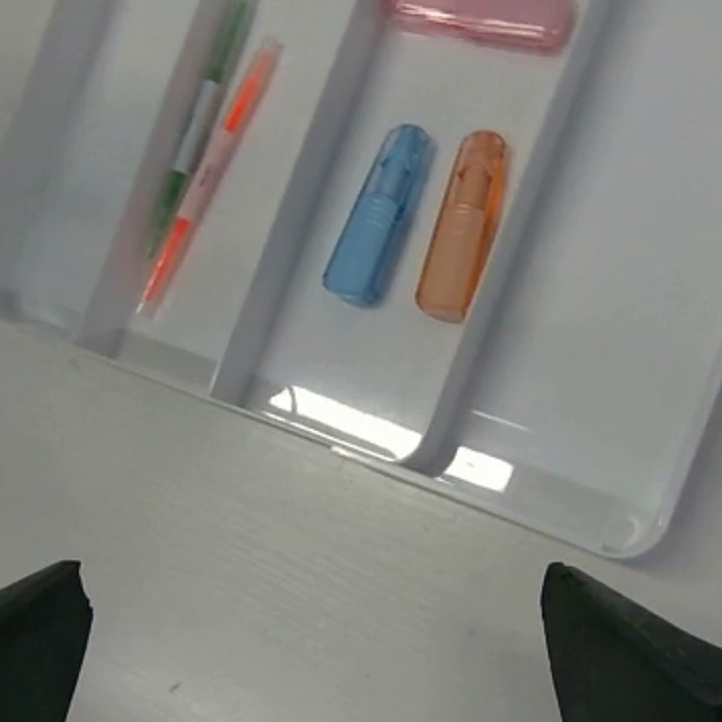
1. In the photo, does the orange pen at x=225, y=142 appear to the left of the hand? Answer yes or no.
Yes.
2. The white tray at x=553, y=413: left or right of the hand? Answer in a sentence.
With respect to the fingers, the white tray at x=553, y=413 is located on the right.
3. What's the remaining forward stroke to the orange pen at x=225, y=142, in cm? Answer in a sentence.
In the gripper's forward direction, the gap from the tips to the orange pen at x=225, y=142 measures 30.3 cm.
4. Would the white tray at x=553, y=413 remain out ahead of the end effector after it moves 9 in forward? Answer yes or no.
No.
